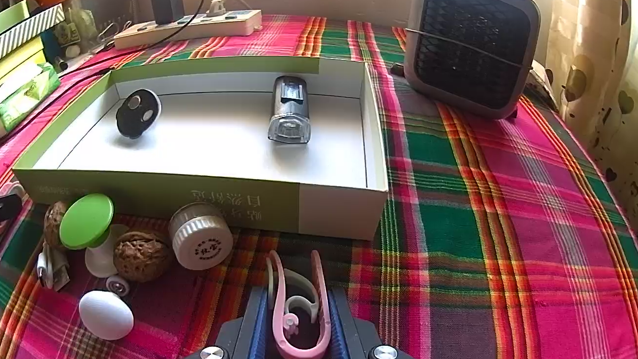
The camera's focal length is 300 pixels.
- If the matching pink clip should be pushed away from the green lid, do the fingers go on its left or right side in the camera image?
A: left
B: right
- A: left
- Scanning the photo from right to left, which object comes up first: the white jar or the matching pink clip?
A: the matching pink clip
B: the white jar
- A: the matching pink clip
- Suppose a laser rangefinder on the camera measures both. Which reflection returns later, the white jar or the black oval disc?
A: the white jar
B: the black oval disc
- B: the black oval disc
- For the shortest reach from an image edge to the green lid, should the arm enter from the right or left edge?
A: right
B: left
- B: left
